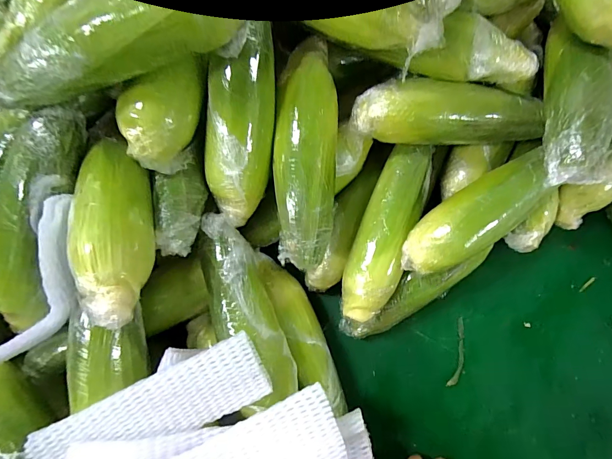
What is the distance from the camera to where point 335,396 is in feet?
1.240

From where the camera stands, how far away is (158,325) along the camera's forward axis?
0.384 meters

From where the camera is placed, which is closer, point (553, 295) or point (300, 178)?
point (300, 178)

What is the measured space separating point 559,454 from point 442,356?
0.164 metres

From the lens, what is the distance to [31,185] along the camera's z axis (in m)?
0.325

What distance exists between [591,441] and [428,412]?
0.187 meters

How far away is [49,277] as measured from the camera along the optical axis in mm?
307

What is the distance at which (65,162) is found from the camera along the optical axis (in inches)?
13.00

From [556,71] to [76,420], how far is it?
20.99 inches

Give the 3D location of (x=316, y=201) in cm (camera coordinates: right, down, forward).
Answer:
(1.1, -2.6, 33.8)

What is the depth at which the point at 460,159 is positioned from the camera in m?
0.418

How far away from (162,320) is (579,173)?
16.62 inches

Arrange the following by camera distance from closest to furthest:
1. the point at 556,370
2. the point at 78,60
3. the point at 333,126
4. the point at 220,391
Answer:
the point at 78,60 < the point at 220,391 < the point at 333,126 < the point at 556,370

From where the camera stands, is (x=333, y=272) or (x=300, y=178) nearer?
(x=300, y=178)

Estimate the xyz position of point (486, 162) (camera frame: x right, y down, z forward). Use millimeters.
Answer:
(211, -79, 407)

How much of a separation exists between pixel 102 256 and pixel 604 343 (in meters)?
0.541

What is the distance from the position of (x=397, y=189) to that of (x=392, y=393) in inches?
9.53

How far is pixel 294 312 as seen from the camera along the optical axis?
397 mm

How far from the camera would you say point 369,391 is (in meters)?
0.426

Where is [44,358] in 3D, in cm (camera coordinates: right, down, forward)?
(-25.4, 12.6, 37.9)

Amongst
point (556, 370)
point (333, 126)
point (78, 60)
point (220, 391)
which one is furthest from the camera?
point (556, 370)

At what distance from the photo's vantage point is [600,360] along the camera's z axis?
0.410 meters

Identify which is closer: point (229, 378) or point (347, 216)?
point (229, 378)
